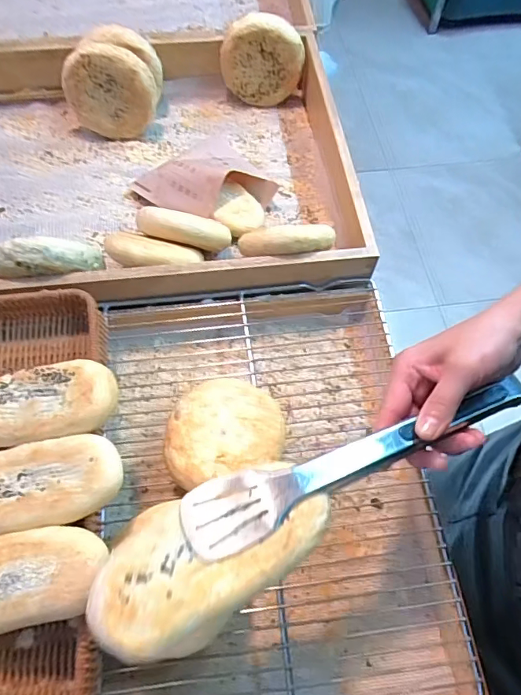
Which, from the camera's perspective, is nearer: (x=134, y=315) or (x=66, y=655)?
(x=66, y=655)

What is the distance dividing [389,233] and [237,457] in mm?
1408

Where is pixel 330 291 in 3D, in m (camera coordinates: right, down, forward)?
(0.080, -0.064, 0.541)

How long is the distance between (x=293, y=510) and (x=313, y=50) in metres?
0.669

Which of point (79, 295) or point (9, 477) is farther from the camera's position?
point (79, 295)

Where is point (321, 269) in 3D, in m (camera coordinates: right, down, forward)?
(0.066, -0.085, 0.519)

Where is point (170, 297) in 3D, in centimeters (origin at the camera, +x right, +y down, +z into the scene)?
(-10.0, -5.5, 52.8)

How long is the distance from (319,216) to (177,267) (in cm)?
23.2

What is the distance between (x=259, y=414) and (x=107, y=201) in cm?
40.0

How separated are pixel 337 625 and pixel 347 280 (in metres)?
0.345

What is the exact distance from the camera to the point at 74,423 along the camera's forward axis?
38.8cm

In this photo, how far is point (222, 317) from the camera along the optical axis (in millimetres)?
522

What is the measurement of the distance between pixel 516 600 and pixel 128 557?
29.5 cm

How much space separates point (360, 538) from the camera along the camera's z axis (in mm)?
454

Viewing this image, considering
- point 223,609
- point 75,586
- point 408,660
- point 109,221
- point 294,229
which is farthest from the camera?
point 109,221

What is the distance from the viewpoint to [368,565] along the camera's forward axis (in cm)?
44.6

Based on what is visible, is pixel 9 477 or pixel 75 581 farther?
pixel 9 477

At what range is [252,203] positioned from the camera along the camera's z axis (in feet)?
2.038

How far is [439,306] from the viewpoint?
1.566 m

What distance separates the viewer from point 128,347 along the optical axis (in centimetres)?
53.2

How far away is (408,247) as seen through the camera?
5.303 ft

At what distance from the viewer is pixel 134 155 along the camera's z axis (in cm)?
69.8

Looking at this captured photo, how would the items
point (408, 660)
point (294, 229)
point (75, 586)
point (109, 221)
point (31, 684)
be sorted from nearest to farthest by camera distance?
point (75, 586) < point (31, 684) < point (408, 660) < point (294, 229) < point (109, 221)
